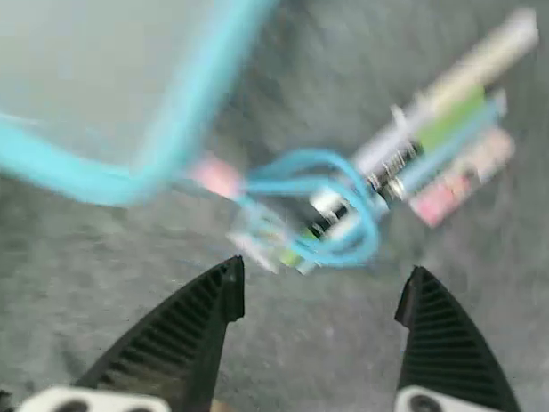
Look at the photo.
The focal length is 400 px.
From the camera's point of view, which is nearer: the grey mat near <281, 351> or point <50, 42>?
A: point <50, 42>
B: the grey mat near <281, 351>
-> A: point <50, 42>
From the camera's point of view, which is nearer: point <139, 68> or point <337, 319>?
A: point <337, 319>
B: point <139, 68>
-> B: point <139, 68>
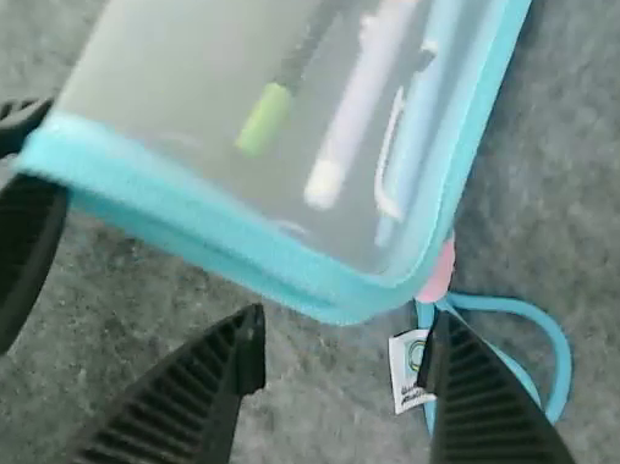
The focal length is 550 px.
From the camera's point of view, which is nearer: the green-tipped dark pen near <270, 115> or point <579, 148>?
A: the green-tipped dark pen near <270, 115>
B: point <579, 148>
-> A: the green-tipped dark pen near <270, 115>
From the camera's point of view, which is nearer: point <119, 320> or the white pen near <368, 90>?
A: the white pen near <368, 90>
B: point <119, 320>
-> A: the white pen near <368, 90>
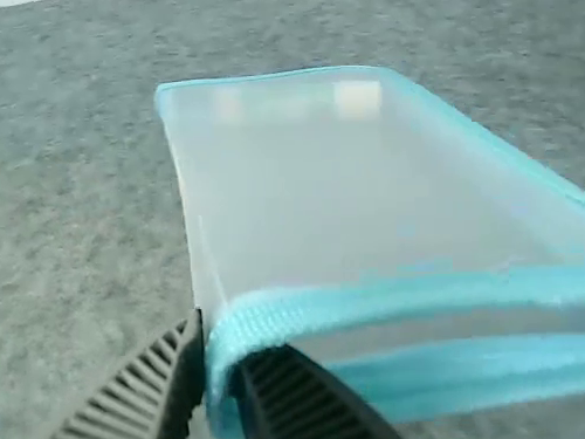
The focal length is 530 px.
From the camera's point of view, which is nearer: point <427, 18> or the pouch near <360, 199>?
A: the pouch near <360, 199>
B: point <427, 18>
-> A: the pouch near <360, 199>
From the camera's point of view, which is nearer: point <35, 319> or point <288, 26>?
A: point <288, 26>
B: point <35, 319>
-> B: point <35, 319>
